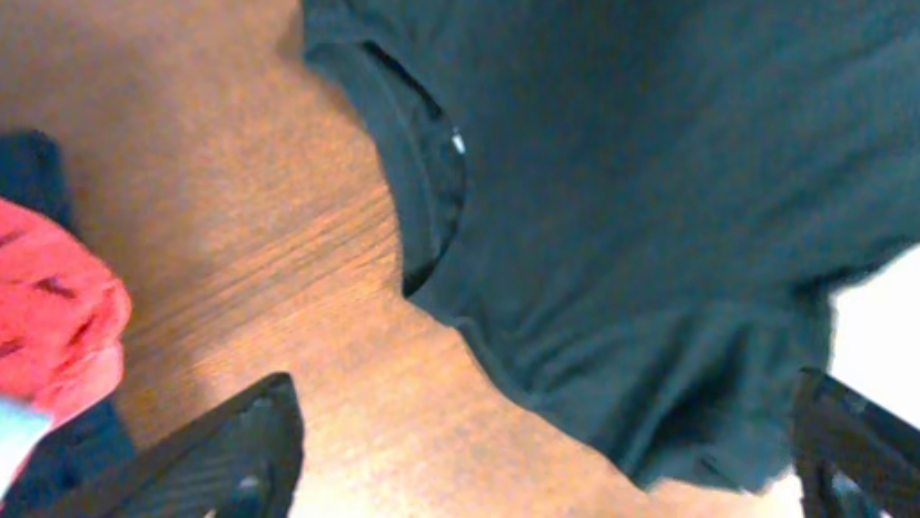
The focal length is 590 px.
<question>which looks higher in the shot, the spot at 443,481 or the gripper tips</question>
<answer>the gripper tips</answer>
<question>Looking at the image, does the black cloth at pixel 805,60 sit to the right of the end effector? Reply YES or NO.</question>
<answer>YES</answer>
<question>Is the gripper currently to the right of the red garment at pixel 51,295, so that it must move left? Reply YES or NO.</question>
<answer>YES</answer>
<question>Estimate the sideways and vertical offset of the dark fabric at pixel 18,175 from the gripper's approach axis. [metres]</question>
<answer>left 0.257 metres; down 0.042 metres</answer>
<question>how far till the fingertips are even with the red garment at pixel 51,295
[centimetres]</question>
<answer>13.5 centimetres</answer>
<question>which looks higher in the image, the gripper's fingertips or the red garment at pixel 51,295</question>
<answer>the red garment at pixel 51,295</answer>
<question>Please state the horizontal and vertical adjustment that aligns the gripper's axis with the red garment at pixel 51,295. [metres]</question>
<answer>left 0.217 metres; down 0.078 metres</answer>
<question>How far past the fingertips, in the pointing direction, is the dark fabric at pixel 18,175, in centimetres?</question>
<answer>18.4 centimetres</answer>
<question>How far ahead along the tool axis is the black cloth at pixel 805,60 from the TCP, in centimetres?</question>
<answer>27.3 centimetres</answer>
